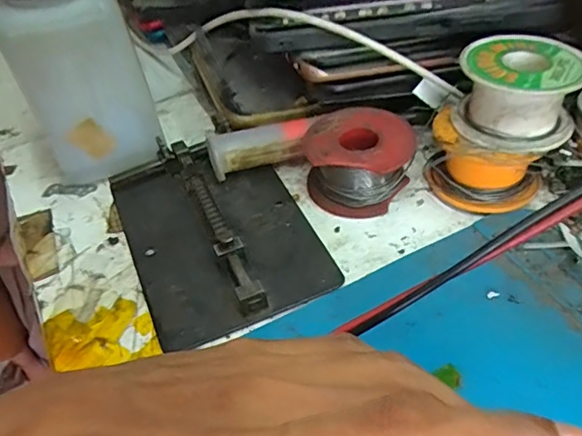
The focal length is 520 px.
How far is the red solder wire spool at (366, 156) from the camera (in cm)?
25.0
